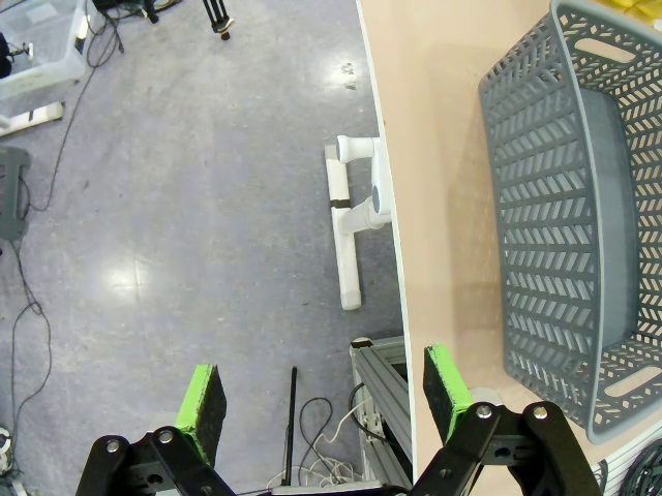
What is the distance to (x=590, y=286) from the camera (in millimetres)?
184

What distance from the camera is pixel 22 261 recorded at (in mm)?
1043

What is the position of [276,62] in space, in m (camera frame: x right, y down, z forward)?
(-0.179, -0.631, 1.130)

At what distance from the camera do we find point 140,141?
3.563 feet

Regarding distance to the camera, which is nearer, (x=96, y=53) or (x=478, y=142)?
(x=478, y=142)

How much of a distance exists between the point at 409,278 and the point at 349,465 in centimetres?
117.8

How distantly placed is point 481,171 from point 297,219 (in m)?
0.887

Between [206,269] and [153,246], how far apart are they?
0.193 m

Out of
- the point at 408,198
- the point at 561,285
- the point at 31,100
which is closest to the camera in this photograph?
the point at 561,285

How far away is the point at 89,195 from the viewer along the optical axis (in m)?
1.073

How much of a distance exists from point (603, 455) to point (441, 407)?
439mm

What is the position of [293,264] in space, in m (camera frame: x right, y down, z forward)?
(-0.116, 0.039, 1.157)

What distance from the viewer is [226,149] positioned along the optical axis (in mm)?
1120

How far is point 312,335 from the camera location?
117.1cm

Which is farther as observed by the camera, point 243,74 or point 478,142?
point 243,74

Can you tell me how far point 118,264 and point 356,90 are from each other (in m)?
0.977

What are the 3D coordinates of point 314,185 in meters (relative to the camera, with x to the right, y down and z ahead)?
(-0.049, -0.207, 1.157)

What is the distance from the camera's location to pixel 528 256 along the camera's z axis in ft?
0.829

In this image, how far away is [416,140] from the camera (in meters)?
0.290

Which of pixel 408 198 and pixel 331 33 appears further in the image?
pixel 331 33

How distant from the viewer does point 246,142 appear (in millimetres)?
1127

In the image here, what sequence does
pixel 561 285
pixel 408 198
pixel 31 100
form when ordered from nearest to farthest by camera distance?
pixel 561 285 → pixel 408 198 → pixel 31 100

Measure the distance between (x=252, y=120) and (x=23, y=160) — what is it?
0.884m
